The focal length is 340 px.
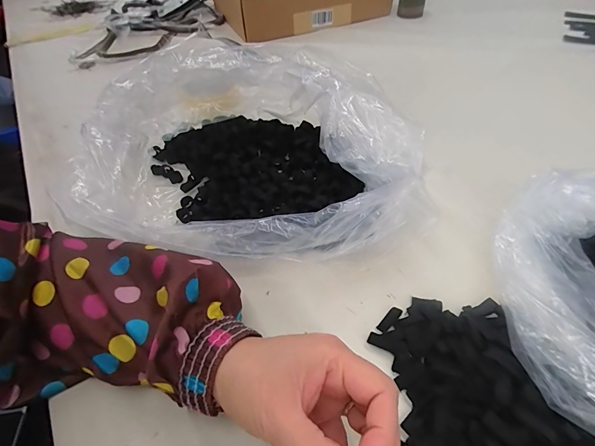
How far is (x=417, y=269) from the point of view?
330mm

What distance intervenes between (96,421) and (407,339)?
9.77 inches

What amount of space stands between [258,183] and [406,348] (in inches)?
9.17

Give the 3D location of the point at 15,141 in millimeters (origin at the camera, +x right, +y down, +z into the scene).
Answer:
(-880, -255, 1060)

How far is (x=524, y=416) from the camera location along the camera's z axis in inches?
8.86

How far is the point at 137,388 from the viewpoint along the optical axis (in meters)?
0.266

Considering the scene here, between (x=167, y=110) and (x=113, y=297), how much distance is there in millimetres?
289

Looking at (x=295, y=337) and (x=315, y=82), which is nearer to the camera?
(x=295, y=337)

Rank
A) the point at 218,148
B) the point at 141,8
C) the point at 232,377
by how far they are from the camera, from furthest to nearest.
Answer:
the point at 141,8, the point at 218,148, the point at 232,377

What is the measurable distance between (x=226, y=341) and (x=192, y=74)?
0.323 meters

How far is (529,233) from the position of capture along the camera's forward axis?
31.0 centimetres

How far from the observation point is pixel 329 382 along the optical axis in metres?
0.186

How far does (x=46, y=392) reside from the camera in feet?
0.864

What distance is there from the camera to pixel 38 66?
704mm

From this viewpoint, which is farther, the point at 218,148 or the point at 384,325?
the point at 218,148

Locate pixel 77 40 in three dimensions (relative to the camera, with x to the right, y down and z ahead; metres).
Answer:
(-0.532, -0.443, 0.823)

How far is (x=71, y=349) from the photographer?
244 mm

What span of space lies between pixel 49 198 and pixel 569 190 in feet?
1.903

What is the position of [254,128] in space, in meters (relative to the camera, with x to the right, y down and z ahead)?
(-0.058, -0.128, 0.458)

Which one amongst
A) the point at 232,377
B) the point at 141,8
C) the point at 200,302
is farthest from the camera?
the point at 141,8

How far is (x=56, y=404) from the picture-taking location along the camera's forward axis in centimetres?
26.2

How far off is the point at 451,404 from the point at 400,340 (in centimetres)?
5.9
